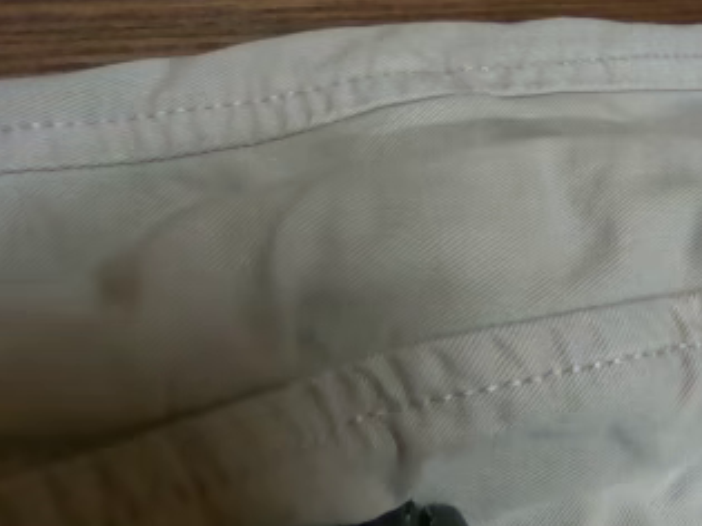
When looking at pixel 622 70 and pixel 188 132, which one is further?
pixel 622 70

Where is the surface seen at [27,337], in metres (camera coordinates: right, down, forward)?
(-0.045, 0.010, 0.105)

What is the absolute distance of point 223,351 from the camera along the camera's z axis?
11.0 centimetres

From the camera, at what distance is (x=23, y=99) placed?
0.111 m

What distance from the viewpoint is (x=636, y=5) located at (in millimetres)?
144

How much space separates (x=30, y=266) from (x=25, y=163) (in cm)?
1.5

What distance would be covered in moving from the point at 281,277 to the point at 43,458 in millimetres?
42

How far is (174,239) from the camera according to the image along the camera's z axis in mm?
112

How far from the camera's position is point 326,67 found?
4.88 inches

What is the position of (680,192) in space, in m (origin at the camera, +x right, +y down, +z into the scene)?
(0.063, -0.013, 0.132)

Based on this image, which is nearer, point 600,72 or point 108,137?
point 108,137

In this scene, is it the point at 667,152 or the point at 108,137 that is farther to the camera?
the point at 667,152

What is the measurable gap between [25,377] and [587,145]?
0.328 feet

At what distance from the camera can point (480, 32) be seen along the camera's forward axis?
0.133 meters

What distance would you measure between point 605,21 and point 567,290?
0.191 ft

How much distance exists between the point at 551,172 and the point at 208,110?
5.9 centimetres

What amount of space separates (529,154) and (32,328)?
0.084 metres

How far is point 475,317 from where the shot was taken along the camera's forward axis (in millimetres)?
116

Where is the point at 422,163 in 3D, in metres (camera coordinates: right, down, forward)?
(0.012, -0.017, 0.123)

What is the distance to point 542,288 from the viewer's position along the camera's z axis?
0.394 ft

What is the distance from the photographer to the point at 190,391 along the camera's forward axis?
4.26 inches
